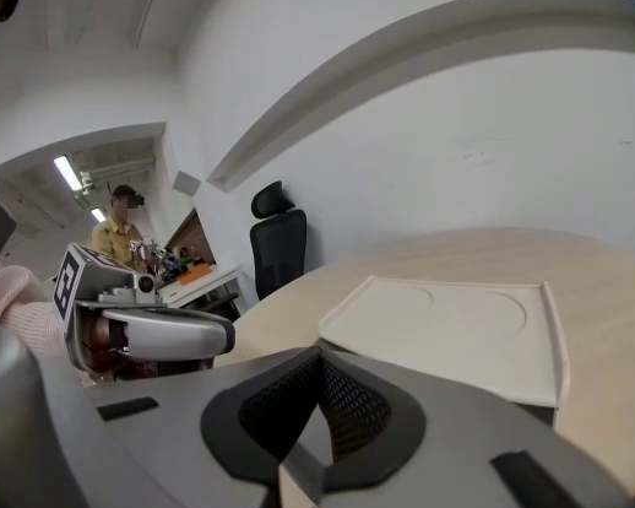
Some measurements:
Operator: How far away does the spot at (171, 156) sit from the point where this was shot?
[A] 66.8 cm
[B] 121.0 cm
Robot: [B] 121.0 cm
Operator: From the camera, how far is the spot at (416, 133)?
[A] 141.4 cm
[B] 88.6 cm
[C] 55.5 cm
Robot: [C] 55.5 cm
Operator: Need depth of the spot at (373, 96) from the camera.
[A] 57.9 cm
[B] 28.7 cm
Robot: [A] 57.9 cm
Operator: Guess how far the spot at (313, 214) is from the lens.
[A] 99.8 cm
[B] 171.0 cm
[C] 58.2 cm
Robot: [A] 99.8 cm
